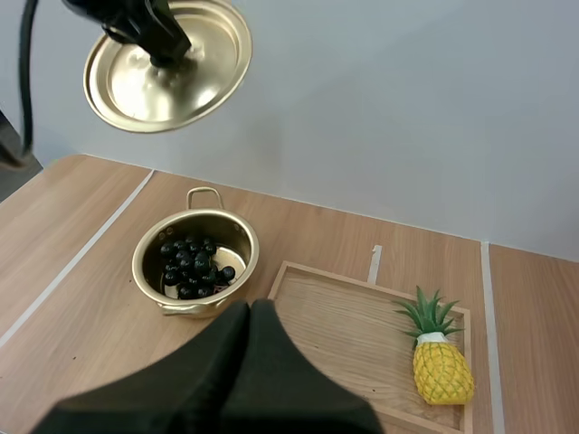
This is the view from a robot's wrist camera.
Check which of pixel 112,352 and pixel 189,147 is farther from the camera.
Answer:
pixel 189,147
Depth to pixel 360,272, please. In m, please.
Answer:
0.528 metres
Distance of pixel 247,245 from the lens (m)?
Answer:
0.491 metres
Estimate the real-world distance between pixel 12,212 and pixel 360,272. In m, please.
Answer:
0.609 metres
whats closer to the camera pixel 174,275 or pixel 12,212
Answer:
pixel 174,275
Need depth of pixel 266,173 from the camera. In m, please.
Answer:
0.608 metres
